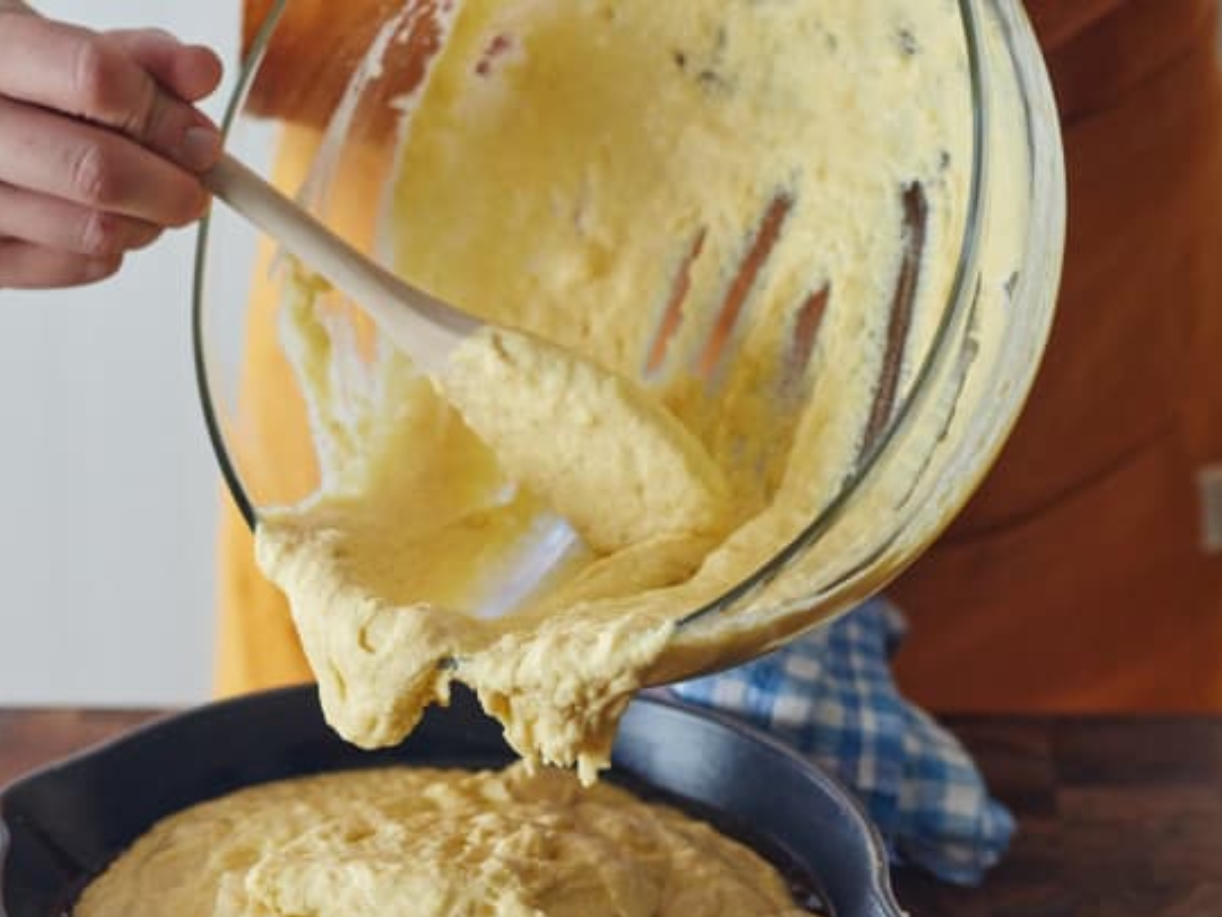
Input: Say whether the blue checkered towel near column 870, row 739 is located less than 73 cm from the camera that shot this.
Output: no
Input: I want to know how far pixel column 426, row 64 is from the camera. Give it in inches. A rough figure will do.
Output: 47 in
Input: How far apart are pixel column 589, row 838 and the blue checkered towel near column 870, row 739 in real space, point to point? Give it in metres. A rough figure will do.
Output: 0.15 m
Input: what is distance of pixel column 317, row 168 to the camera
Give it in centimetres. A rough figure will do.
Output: 120 cm
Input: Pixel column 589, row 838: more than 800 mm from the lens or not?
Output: yes
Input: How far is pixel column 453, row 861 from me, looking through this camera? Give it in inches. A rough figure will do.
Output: 45 in
